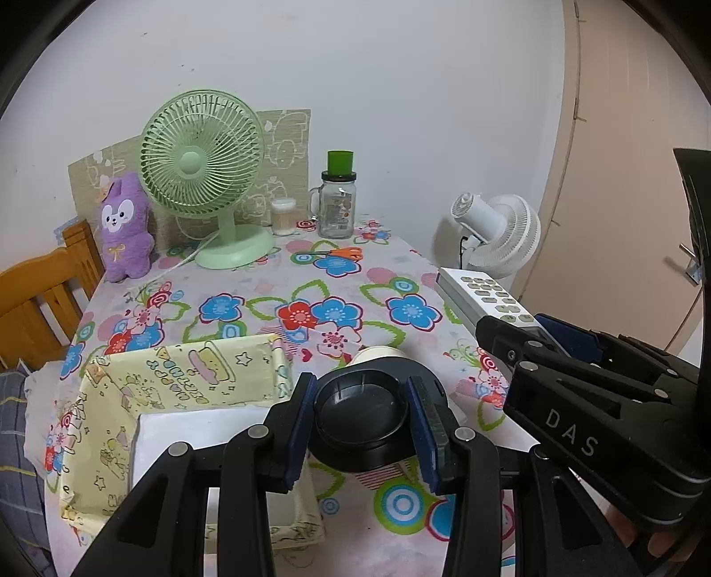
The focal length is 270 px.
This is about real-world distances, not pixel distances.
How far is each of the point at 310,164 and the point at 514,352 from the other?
0.621 metres

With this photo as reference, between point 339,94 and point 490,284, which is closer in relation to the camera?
point 490,284

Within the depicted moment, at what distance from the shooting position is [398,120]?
580 millimetres

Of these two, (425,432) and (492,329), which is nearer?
(425,432)

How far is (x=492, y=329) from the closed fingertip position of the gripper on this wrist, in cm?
7.5

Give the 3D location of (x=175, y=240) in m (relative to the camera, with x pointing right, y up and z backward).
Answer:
(-0.429, 0.163, -0.524)

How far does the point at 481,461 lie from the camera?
6.1 centimetres

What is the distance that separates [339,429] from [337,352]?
0.733ft

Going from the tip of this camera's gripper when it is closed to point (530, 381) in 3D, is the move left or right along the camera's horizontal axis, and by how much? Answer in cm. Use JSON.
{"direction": "right", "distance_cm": 5.4}

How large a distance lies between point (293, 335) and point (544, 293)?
4.033 feet

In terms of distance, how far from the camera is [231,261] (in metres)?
0.460

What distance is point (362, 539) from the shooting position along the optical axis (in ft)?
0.541

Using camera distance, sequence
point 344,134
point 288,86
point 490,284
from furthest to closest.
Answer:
point 344,134 → point 288,86 → point 490,284

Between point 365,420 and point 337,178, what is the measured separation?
489 millimetres

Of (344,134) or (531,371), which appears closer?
(531,371)

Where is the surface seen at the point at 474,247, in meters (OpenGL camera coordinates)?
(0.353, 0.189, -0.761)

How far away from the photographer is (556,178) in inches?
33.68

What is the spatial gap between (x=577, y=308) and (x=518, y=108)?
85.7 cm

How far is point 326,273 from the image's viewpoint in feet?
1.510

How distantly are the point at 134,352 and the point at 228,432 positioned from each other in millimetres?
116

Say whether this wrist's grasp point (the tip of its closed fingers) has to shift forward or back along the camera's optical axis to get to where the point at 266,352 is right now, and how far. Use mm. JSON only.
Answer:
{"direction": "forward", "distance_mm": 81}

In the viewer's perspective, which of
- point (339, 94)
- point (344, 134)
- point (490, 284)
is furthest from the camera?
point (344, 134)

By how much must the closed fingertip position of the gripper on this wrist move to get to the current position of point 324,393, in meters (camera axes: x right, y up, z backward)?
(-0.015, -0.002, 0.015)

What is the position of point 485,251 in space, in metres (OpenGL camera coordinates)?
(0.383, 0.176, -0.744)

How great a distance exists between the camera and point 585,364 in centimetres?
7.4

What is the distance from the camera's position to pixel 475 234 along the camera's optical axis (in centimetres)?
73.4

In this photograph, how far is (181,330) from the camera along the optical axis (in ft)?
1.081
